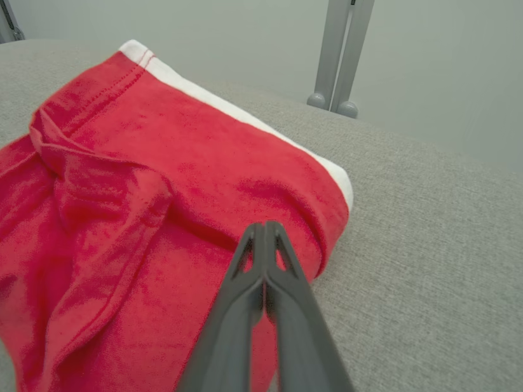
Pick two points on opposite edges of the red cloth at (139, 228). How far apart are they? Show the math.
Actual size: about 14.3 cm
Opposite edges: (9, 352), (254, 119)
Apparent size = sqrt((254 - 9)^2 + (352 - 119)^2) = 338 px
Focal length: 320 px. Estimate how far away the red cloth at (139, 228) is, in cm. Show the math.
Depth = focal length * actual size / apparent size = 320 * 14.3 / 338 = 13.5 cm
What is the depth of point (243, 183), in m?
0.137
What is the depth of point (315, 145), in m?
0.263
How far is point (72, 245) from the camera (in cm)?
12.5
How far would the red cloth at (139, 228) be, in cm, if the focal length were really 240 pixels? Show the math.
Depth = focal length * actual size / apparent size = 240 * 14.3 / 338 = 10.2 cm
